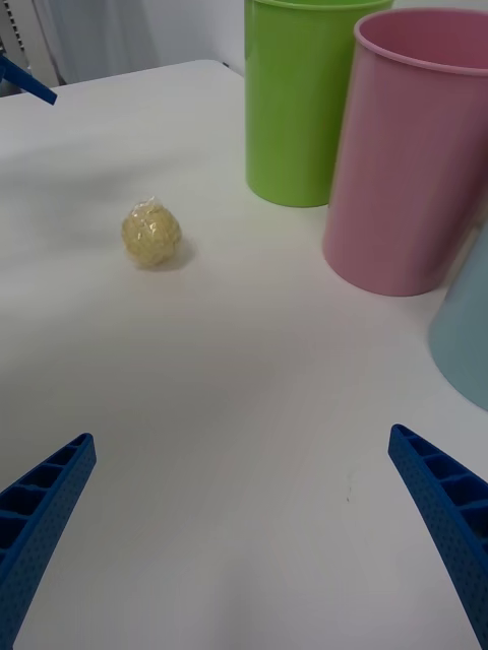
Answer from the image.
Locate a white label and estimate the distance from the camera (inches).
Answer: I don't see a white label.
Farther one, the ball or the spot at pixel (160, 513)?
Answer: The ball is deeper.
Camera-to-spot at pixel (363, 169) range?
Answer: It's about 13.7 inches away.
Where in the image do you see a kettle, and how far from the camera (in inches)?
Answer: The camera can't see the kettle from here.
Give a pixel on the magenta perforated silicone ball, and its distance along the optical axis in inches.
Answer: No magenta perforated silicone ball in view, so I can't say.
